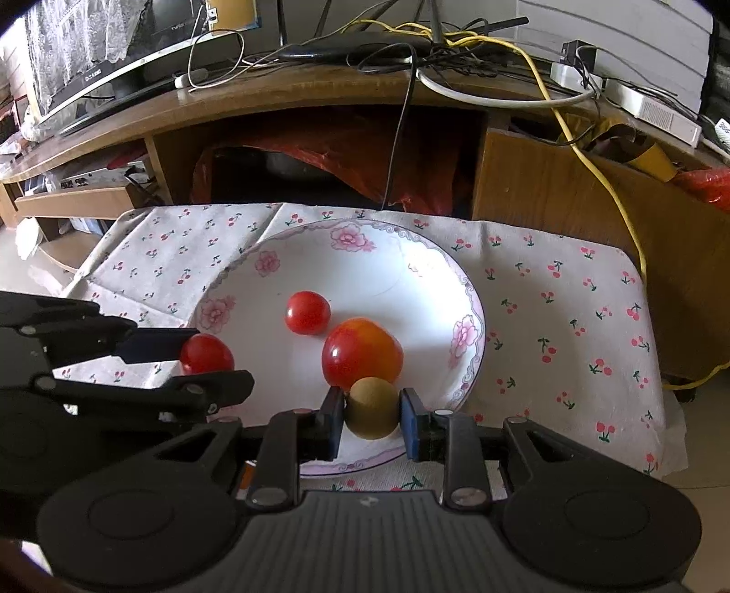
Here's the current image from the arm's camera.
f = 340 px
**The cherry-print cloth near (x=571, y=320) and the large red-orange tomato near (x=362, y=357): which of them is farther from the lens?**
cherry-print cloth

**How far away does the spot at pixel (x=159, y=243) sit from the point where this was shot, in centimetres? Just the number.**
31.7

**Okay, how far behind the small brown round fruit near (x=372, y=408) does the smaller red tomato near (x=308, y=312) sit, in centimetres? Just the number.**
7.8

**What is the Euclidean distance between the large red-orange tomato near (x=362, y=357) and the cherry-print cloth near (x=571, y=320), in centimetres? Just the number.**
15.7

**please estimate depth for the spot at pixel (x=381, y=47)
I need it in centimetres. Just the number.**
27.6

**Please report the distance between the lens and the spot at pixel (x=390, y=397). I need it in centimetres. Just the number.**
13.2

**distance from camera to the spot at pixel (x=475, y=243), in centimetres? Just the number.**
26.8

